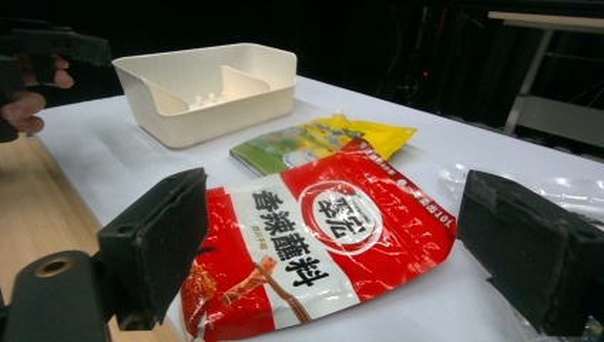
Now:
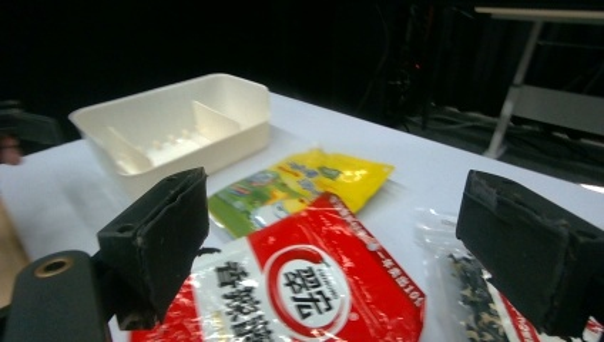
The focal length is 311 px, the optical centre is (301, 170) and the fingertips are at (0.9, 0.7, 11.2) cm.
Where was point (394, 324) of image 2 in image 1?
[424, 242]
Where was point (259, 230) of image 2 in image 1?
[292, 168]
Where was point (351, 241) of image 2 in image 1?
[381, 178]
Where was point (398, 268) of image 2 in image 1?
[427, 198]
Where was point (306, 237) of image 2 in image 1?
[338, 174]
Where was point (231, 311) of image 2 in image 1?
[269, 228]
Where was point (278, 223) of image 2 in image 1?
[309, 163]
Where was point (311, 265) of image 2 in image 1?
[343, 196]
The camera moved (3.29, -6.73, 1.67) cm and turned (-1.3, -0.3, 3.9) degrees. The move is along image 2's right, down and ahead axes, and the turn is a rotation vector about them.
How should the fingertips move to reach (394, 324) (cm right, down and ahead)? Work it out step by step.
In image 1: (424, 242)
Lens distortion: small
With the camera's turn undone = (424, 242) rotated by (1.3, 0.3, -3.9) degrees = (430, 226)
Parallax in y = 226 - 324 = -98 px
Pixels from centre = 226 - 170 = 56 px
Depth = (focal length * move down - pixels from centre * move ahead) / parallax = (311 * (-6.73) - 56 * 1.67) / (-98) = (-2093.03 - 93.52) / (-98) = -2186.55 / (-98) = 22.3 cm
Right of the camera = (x - centre x) * depth / focal length = (394 - 301) * 22.3 / 311 = 6.7 cm
Down from the camera = (y - centre y) * depth / focal length = (324 - 170) * 22.3 / 311 = 11.0 cm
Offset = (right, down, depth) - fingertips = (6.7, 11.0, 22.3) - (0.9, 0.7, 11.2) = (5.8, 10.3, 11.1) cm
Between the fingers? no
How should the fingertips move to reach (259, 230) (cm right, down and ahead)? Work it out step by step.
In image 1: (292, 168)
Lens distortion: small
With the camera's turn undone = (292, 168) rotated by (1.3, 0.3, -3.9) degrees = (293, 162)
Parallax in y = 162 - 230 = -68 px
Pixels from centre = 162 - 170 = -8 px
Depth = (focal length * move down - pixels from centre * move ahead) / parallax = (311 * (-6.73) - (-8) * 1.67) / (-68) = (-2093.03 - (-13.36)) / (-68) = -2079.67 / (-68) = 30.6 cm
Right of the camera = (x - centre x) * depth / focal length = (259 - 301) * 30.6 / 311 = -4.1 cm
Down from the camera = (y - centre y) * depth / focal length = (230 - 170) * 30.6 / 311 = 5.9 cm
Offset = (right, down, depth) - fingertips = (-4.1, 5.9, 30.6) - (0.9, 0.7, 11.2) = (-5.0, 5.2, 19.4) cm
Between the fingers? no
